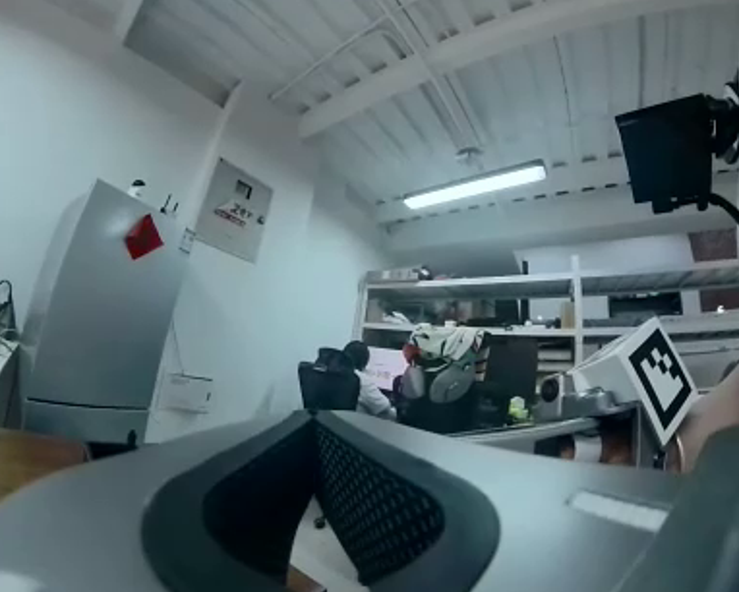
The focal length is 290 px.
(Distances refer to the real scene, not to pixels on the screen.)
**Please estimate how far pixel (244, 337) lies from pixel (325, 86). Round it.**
As the crow flies, pixel (244, 337) to pixel (325, 86) is 1.9 metres.

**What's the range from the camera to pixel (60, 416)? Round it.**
Along the camera's viewing axis, pixel (60, 416) is 0.7 metres out.

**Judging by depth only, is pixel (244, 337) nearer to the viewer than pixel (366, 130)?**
yes

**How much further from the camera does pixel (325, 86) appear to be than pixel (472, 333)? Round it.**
How much farther pixel (325, 86) is than pixel (472, 333) from the camera: 0.7 metres.

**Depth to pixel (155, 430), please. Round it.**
From where the picture was taken, pixel (155, 430) is about 1.3 metres away.

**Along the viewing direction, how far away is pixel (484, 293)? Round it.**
Pixel (484, 293) lies at roughly 2.8 metres from the camera.

